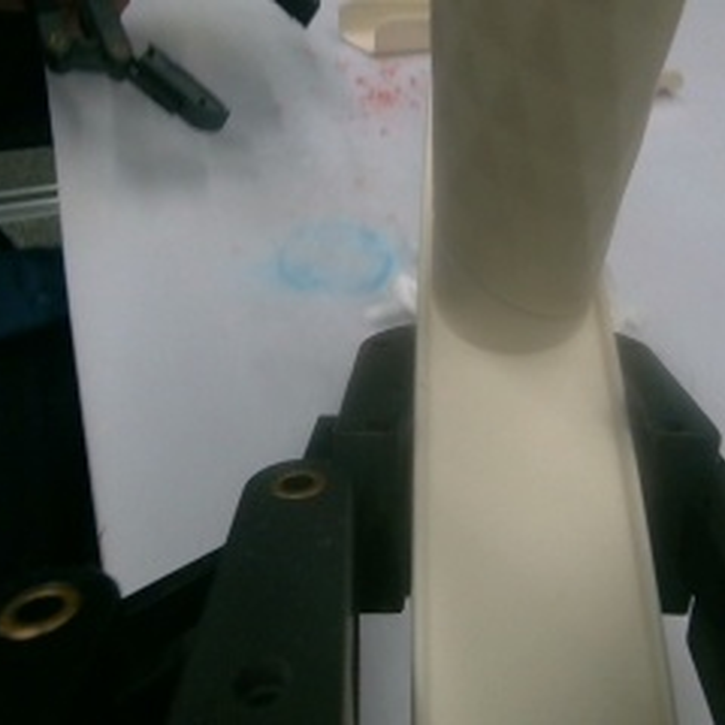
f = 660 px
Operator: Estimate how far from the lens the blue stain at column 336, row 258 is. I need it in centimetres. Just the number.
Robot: 28.3
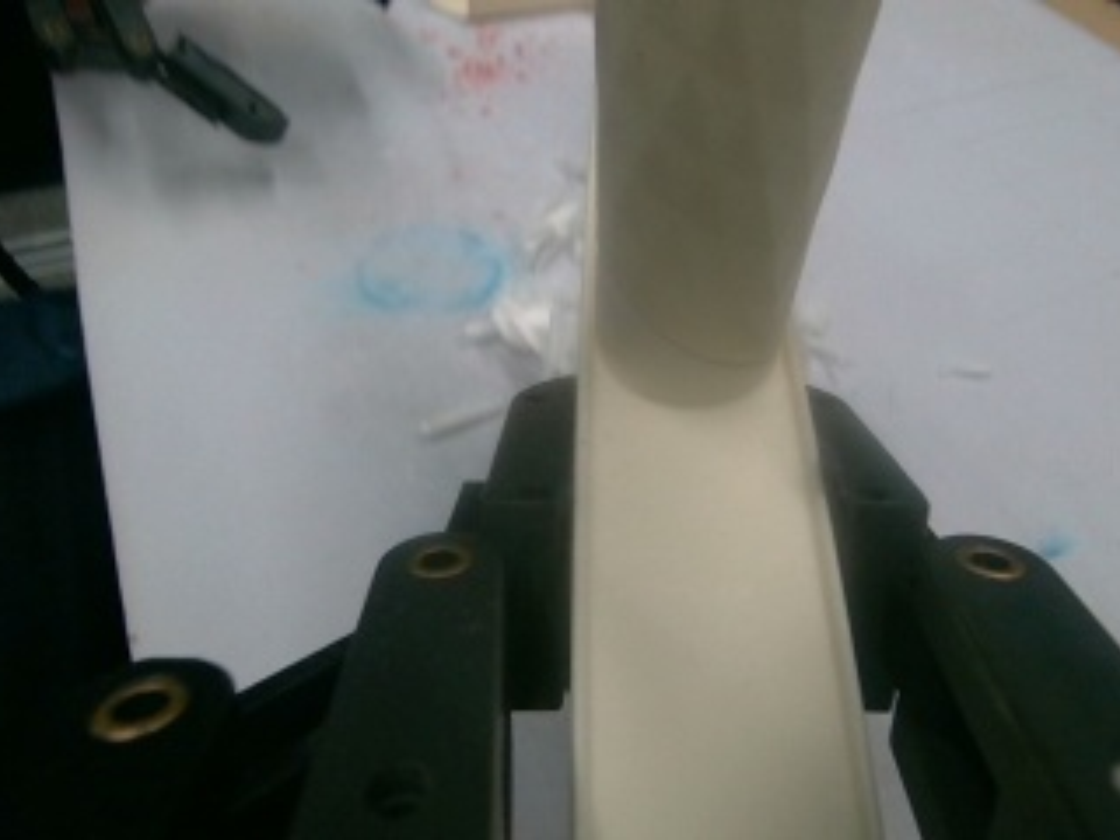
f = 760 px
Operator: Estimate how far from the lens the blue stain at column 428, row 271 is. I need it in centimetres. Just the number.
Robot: 25.6
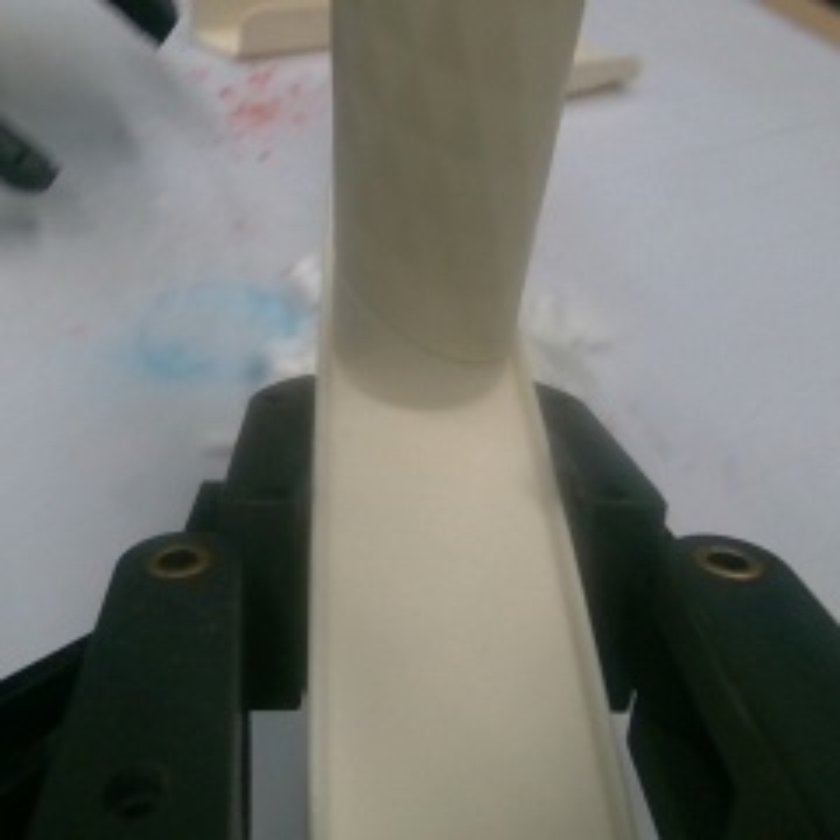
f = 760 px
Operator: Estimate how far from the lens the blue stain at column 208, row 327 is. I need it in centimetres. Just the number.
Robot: 23.6
